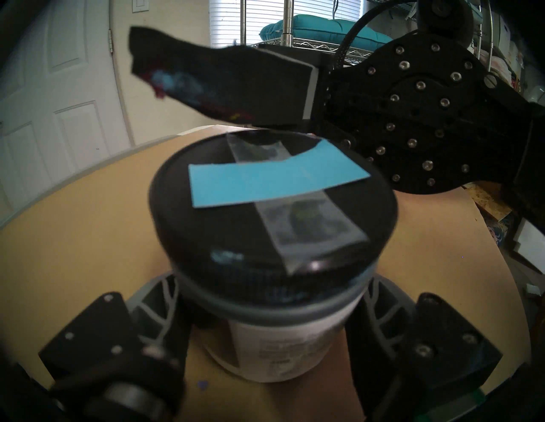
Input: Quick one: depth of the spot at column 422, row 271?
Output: 13.6 cm
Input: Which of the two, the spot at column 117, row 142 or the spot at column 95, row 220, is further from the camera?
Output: The spot at column 117, row 142
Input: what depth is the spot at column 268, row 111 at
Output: 8.0 cm
